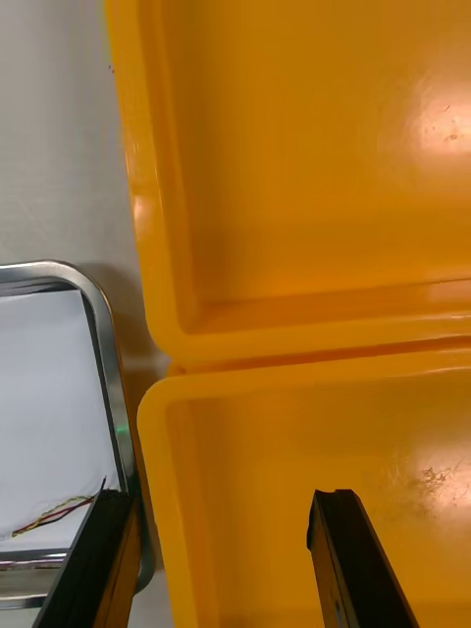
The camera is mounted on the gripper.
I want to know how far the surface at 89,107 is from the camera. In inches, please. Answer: 9.7 inches
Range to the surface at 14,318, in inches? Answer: 10.7 inches
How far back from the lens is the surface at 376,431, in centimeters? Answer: 28.7 centimeters
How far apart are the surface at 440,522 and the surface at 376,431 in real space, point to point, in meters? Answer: 0.097 meters
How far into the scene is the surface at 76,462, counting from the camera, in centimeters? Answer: 29.6 centimeters
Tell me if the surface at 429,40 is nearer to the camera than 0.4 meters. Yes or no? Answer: Yes
